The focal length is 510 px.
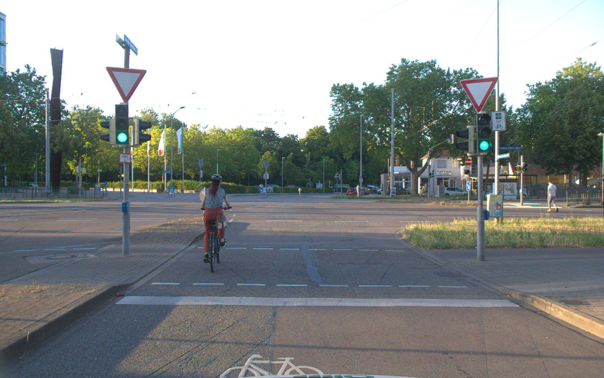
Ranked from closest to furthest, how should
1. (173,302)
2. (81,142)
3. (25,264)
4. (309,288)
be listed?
(173,302)
(309,288)
(25,264)
(81,142)

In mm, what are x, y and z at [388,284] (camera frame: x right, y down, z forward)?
(1365, 1573, 8503)

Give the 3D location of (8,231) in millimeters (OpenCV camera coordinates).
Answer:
(-10181, 1468, 17320)

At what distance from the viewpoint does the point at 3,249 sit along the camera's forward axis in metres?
12.9

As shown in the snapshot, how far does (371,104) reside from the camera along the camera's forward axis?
61468mm

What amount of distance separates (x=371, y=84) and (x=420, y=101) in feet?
23.7

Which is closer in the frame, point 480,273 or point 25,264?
point 480,273

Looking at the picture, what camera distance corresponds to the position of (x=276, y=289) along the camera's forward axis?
26.0 ft

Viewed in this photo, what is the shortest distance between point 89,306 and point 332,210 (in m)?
22.6

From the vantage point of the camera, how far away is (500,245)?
13614 mm

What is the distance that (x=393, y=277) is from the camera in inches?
358

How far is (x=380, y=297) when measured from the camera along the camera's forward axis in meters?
7.51

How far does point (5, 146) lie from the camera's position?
2231 inches

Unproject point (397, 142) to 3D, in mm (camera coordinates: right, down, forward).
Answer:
(12097, -5492, 67882)

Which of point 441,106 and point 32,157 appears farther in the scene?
point 32,157

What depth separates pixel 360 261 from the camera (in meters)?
11.1

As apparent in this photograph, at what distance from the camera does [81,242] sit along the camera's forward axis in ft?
47.1

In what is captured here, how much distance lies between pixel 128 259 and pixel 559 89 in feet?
220

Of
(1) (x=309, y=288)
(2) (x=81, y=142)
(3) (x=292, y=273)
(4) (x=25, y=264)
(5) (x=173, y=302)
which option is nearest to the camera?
(5) (x=173, y=302)

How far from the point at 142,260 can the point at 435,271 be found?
6.05 m

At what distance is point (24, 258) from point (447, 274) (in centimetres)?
903

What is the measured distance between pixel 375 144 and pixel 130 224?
54749mm

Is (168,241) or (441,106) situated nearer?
(168,241)
